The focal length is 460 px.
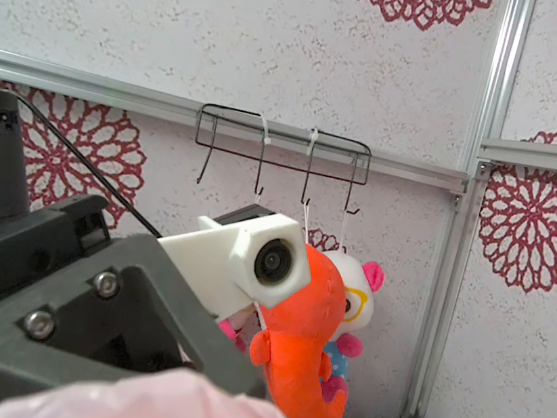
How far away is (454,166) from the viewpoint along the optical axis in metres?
0.717

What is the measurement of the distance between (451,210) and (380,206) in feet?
0.413

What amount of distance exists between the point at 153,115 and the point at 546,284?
1.777ft

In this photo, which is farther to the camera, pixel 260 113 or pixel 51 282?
pixel 260 113

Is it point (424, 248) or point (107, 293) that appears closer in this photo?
point (107, 293)

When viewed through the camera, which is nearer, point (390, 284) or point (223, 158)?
point (223, 158)

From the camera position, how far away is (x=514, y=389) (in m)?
0.600

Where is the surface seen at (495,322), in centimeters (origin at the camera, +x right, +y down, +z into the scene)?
(31.6, 15.4, 64.6)

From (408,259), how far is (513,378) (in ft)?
0.701

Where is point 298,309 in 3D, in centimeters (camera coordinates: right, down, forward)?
(2.4, 10.6, 51.2)

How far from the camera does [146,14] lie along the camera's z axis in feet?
1.863

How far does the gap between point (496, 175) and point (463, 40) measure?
0.648 ft

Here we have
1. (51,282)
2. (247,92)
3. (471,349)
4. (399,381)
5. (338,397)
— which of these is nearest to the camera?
(51,282)

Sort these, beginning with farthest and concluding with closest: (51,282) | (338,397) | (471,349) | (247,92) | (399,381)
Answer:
(399,381) > (471,349) > (247,92) > (338,397) > (51,282)

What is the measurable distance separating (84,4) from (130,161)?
18.0cm

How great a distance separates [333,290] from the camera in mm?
530

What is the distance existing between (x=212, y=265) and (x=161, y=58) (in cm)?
44.7

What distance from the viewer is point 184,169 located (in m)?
0.612

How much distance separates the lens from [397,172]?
667 mm

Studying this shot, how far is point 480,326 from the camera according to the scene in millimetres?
672

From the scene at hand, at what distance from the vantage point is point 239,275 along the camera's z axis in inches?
7.82

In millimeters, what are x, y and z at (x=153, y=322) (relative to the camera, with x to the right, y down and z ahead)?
(-41, 35, 153)

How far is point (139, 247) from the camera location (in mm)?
155
